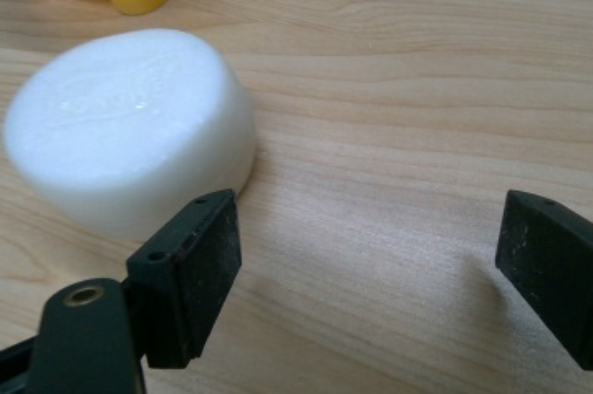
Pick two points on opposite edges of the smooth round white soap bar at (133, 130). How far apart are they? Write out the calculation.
True size ≈ 5.9 cm
Opposite edges: (32, 183), (235, 79)
Size in pixels = sqrt((235 - 32)^2 + (183 - 79)^2) = 228 px
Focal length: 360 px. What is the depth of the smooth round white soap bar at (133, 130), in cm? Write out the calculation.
Distance = focal length * true size / size in pixels = 360 * 5.9 / 228 = 9.3 cm
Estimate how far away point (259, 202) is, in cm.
12.2
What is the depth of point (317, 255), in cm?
11.2
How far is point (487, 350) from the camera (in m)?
0.097
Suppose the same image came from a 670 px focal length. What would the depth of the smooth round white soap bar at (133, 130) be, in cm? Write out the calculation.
Distance = focal length * true size / size in pixels = 670 * 5.9 / 228 = 17.3 cm
